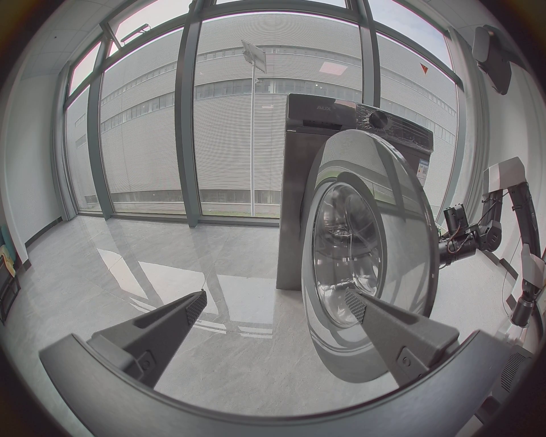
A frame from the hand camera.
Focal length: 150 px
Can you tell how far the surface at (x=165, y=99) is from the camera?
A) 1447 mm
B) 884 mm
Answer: B
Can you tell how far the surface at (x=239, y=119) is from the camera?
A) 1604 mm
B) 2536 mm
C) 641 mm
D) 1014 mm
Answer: D
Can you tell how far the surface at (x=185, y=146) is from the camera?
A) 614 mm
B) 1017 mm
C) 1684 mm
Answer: B
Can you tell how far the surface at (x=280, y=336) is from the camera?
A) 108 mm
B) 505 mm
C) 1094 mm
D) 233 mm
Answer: B
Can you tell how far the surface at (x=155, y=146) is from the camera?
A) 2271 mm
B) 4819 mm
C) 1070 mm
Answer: C
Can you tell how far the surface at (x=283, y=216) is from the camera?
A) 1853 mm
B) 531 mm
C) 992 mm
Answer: B
